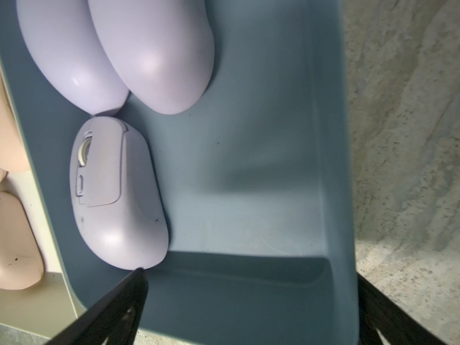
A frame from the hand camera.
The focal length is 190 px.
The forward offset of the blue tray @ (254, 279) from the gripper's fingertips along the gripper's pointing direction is 27 millimeters.
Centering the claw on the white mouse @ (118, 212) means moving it 80 millimeters left and 9 millimeters up.
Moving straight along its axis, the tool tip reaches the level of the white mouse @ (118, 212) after 38 millimeters.
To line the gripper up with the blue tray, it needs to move 9 millimeters right.
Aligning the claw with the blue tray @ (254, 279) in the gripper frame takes 9 millimeters right and 36 millimeters down.
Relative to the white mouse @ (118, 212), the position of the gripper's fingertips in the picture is lower.
